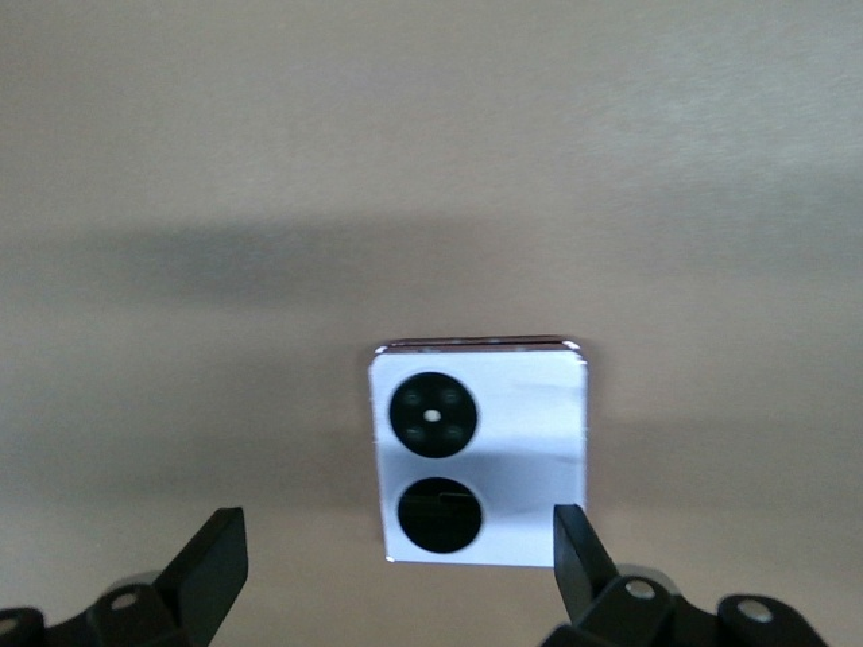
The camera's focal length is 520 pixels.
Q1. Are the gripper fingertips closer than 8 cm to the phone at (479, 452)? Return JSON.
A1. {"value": true}

